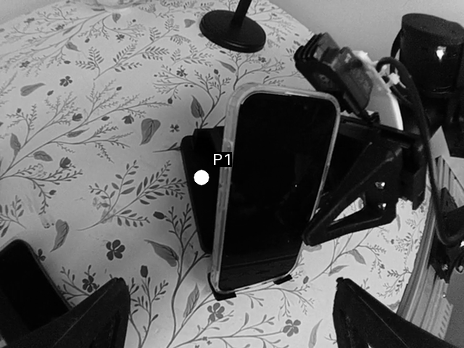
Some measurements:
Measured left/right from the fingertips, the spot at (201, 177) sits 2.5cm to the left.
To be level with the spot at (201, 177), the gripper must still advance 13.0cm.
